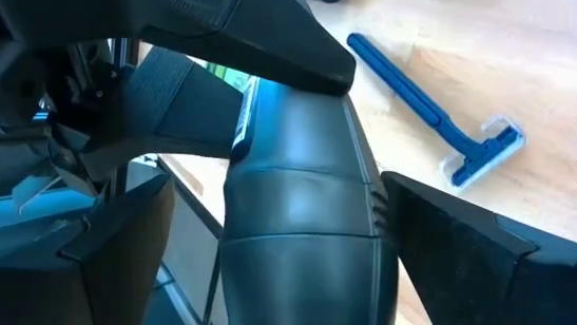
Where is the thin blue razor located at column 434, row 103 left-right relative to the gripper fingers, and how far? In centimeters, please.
Right by 8.9 cm.
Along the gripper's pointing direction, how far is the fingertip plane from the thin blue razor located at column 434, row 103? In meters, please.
0.086 m.
